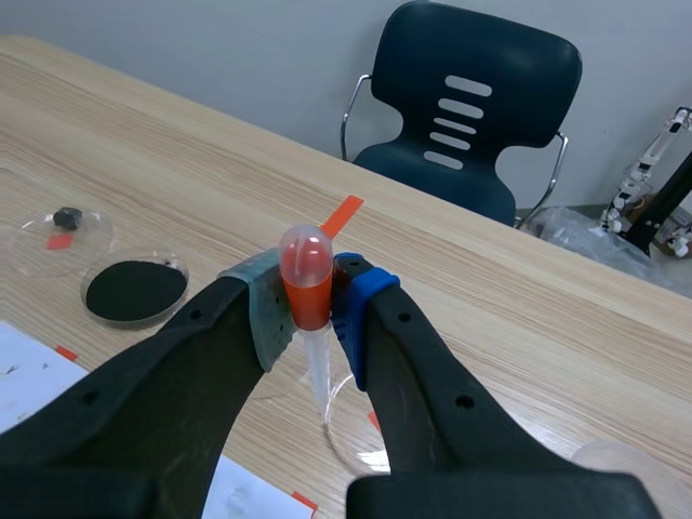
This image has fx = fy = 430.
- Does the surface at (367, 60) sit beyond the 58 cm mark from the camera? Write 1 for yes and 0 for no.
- 1
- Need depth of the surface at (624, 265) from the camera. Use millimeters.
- roughly 1479 mm
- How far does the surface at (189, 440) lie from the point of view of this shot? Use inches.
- roughly 3.0 in
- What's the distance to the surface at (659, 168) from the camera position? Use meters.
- roughly 1.511 m
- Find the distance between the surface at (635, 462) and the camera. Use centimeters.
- roughly 24.6 cm
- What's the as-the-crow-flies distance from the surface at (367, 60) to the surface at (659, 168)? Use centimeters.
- roughly 116.2 cm
